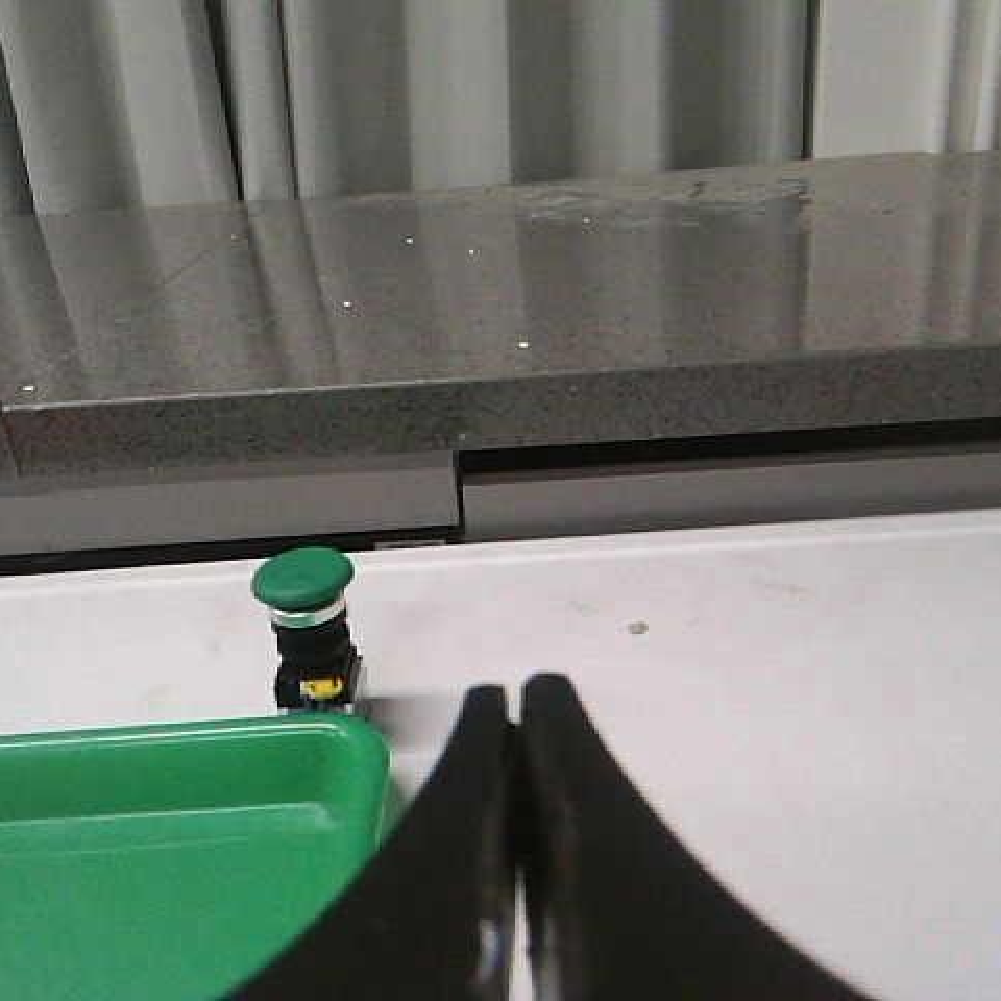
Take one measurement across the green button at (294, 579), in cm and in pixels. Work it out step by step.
Actual size ≈ 3.8 cm
Edges: (252, 588), (352, 568)
Size in pixels = sqrt((352 - 252)^2 + (588 - 568)^2) = 102 px
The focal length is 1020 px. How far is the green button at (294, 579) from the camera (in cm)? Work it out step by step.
Distance = focal length * actual size / size in pixels = 1020 * 3.8 / 102 = 38.0 cm
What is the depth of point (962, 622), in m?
0.469
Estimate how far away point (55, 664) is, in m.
0.487
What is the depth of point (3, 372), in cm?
58.4
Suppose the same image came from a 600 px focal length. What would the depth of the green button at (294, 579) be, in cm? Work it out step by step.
Distance = focal length * actual size / size in pixels = 600 * 3.8 / 102 = 22.4 cm
